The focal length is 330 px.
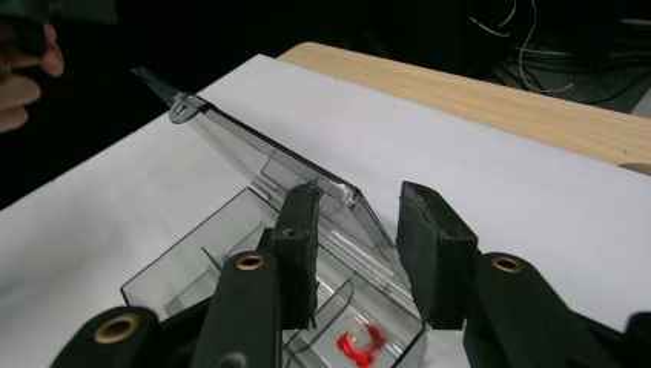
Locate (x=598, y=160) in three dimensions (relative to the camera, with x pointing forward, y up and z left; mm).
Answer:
(293, 21, -242)

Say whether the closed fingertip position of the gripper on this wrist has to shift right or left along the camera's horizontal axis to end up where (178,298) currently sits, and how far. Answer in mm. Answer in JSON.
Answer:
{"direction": "left", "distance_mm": 132}

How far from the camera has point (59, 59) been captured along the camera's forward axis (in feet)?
0.790

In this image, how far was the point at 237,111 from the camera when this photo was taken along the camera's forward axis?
18.82 inches

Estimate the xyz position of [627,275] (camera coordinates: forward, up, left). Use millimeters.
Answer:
(205, -57, -187)

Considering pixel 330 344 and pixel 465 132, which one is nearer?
pixel 330 344

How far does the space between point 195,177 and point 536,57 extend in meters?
1.637

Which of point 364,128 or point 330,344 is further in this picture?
point 364,128

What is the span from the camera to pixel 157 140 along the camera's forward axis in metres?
0.483

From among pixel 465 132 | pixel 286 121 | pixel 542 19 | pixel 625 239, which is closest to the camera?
pixel 625 239

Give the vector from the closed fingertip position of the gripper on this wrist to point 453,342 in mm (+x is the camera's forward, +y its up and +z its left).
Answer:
(92, -91, -70)

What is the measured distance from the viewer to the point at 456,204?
27.3cm

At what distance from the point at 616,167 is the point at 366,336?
0.767 ft

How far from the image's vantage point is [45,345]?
28.5 centimetres

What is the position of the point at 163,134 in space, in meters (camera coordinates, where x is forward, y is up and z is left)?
(0.491, 0.074, 0.238)

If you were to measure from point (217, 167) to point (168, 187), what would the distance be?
0.207ft

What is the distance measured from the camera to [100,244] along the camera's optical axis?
0.358m

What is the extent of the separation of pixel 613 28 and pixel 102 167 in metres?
1.691

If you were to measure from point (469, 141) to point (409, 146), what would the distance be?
0.056 meters

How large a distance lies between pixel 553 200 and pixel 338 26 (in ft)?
4.022

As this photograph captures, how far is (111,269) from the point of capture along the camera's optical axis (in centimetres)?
32.8

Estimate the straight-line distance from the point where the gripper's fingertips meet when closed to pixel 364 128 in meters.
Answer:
0.273

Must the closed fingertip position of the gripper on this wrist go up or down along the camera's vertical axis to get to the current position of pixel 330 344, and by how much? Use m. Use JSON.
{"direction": "down", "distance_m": 0.100}

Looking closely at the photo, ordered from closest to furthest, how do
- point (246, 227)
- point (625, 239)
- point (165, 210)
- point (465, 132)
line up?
point (625, 239) → point (246, 227) → point (465, 132) → point (165, 210)

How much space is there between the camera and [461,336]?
0.206 m

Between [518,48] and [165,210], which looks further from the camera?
[518,48]

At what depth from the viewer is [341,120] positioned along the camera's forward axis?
39.5 centimetres
